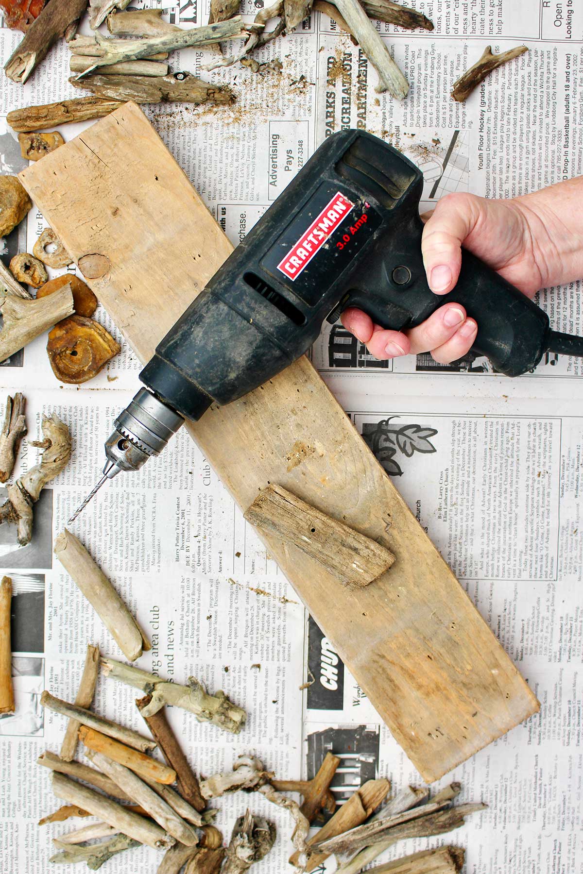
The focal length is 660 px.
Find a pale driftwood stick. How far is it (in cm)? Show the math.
Pixel: (172, 41)
Edges: (79, 76), (242, 27)
Size in pixels = √((242 - 79)² + (76 - 27)²) = 170 px
Real size ≈ 11.3 cm
Depth = focal length · real size / size in pixels = 660 · 11.3 / 170 = 43.9 cm
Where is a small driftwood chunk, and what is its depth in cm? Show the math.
Pixel: (156, 88)
Edges: (71, 83), (233, 95)
Size in pixels = √((233 - 71)² + (95 - 83)²) = 162 px
Real size ≈ 11.0 cm
Depth = focal length · real size / size in pixels = 660 · 11.0 / 162 = 44.8 cm
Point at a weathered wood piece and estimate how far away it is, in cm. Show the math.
Pixel: (255, 445)
Edges: (77, 141), (486, 744)
Size in pixels = √((486 - 77)² + (744 - 141)²) = 729 px
Real size ≈ 46.9 cm
Depth = focal length · real size / size in pixels = 660 · 46.9 / 729 = 42.5 cm
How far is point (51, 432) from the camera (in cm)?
44.7
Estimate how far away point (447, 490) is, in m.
0.459
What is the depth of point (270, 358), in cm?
36.6
